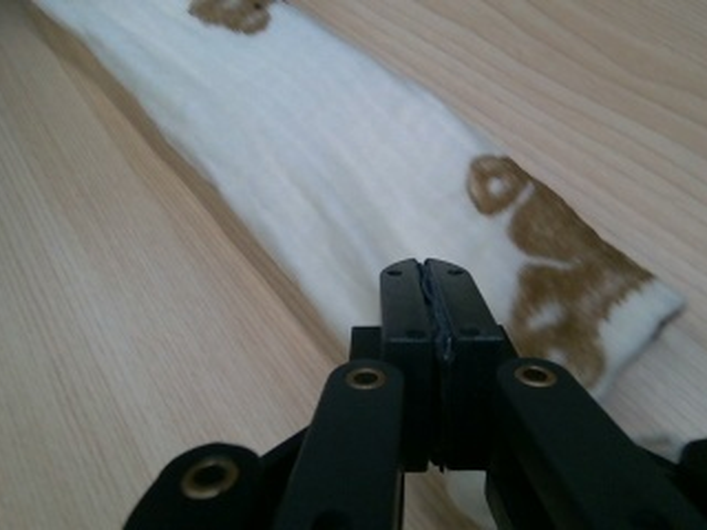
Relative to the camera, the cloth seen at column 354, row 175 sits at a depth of 0.15 m.
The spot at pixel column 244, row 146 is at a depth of 0.17 m.
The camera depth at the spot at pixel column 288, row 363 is 0.14 m.
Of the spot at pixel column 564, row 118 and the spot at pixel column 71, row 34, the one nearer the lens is the spot at pixel column 564, row 118.
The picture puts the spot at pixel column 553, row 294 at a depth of 0.11 m.
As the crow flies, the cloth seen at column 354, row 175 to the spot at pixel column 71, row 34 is 0.17 m.
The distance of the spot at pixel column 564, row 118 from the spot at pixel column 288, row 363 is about 0.12 m.
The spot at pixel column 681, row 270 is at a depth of 0.13 m.
